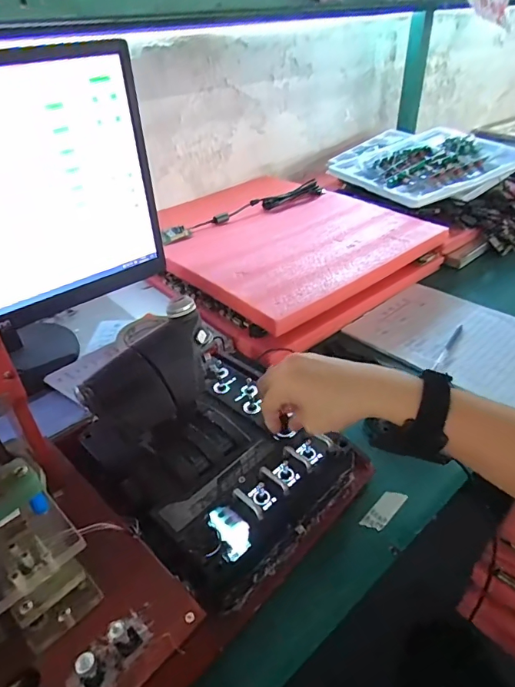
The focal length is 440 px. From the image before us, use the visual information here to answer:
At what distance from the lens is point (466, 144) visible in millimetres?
971

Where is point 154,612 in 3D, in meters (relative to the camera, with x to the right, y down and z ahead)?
(-0.072, 0.188, 0.311)

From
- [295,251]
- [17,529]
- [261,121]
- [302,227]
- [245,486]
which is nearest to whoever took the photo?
[17,529]

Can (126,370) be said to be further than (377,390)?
Yes

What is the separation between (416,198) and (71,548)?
797 mm

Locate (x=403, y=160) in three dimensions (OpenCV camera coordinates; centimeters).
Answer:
(31.1, -39.1, 94.8)

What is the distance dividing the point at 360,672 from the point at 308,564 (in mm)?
307

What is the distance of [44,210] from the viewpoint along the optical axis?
0.577 m

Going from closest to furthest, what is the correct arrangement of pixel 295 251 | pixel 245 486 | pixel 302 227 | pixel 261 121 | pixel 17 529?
pixel 17 529, pixel 245 486, pixel 295 251, pixel 302 227, pixel 261 121

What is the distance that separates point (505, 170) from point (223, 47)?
615mm

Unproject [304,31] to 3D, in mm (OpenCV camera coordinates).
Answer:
(99, -667, 950)

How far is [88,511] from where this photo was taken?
1.242 feet

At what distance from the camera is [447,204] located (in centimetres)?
88.2

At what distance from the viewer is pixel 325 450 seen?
422 mm

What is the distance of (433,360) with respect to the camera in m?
0.612

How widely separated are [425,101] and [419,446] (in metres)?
1.258

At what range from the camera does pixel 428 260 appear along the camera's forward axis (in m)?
0.786

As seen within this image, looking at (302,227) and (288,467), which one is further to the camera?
(302,227)

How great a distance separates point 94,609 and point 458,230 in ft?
2.641

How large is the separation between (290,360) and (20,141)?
423 mm

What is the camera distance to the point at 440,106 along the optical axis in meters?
1.336

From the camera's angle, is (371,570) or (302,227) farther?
(302,227)

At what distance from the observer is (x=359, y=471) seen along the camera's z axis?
0.463 m
